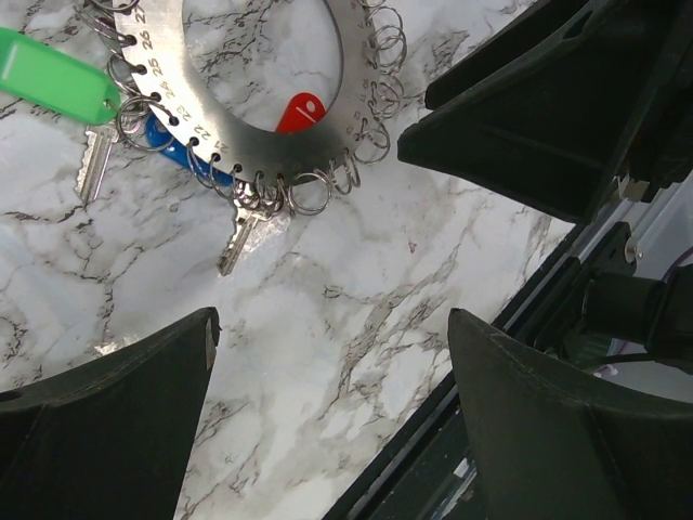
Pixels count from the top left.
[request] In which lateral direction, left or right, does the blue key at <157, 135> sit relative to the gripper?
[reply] Left
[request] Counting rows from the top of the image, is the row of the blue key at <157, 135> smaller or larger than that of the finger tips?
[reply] Smaller
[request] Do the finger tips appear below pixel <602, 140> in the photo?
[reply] Yep
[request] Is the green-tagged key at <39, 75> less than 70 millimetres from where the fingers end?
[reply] Nope
